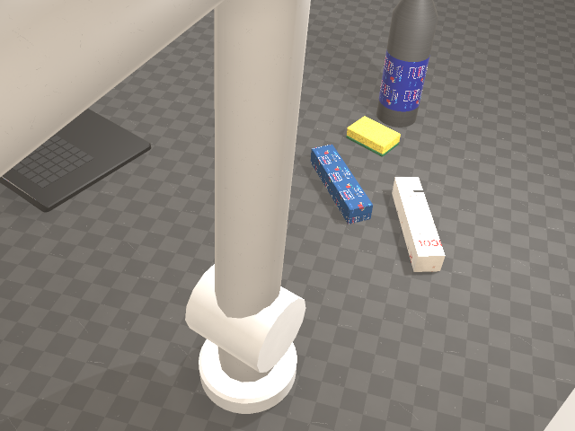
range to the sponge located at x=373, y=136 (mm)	1149
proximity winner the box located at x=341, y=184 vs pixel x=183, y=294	pixel x=183, y=294
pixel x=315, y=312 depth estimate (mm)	863
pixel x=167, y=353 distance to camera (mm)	808
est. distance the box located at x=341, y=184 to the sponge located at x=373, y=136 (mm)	179
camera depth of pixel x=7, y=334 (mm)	825
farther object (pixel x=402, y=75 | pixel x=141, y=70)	pixel x=141, y=70
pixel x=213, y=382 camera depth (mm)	738
